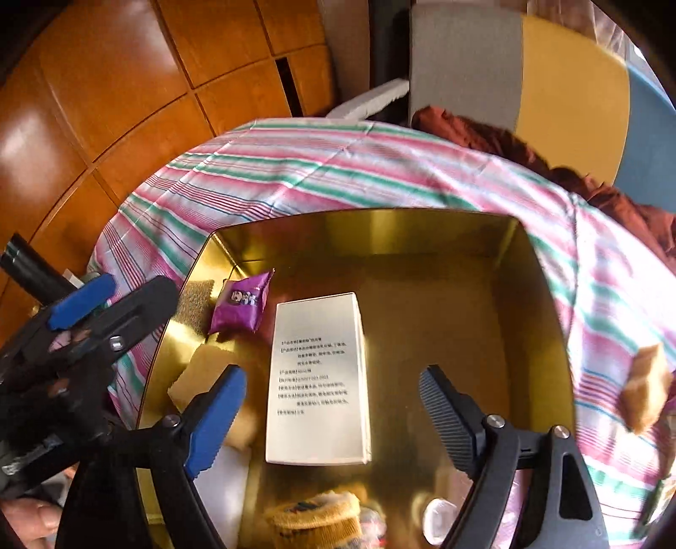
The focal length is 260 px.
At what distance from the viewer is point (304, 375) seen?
132mm

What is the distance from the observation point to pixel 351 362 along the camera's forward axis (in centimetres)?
13.1

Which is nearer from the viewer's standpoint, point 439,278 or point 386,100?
point 439,278

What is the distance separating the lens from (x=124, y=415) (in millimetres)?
196

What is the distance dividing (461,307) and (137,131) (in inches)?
34.09

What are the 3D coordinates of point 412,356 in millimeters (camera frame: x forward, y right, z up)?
(179, 58, -44)

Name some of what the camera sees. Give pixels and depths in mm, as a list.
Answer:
- purple snack packet [241, 306]: 196 mm
- striped cloth [338, 169]: 330 mm
- gold tin [422, 228]: 198 mm
- white box [317, 380]: 129 mm

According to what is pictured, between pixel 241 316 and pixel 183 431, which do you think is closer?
pixel 183 431

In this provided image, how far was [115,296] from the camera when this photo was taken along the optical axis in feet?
0.96

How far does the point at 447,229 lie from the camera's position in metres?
0.19

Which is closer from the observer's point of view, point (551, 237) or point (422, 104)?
point (551, 237)

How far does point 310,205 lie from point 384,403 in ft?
0.76

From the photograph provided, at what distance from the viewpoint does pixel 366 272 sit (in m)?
0.23

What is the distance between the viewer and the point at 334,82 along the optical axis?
0.97 m

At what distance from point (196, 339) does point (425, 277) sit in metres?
0.21

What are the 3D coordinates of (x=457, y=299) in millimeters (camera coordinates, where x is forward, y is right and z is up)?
(194, 101, -3)

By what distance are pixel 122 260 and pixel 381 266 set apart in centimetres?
43.5

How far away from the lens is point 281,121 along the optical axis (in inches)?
19.63
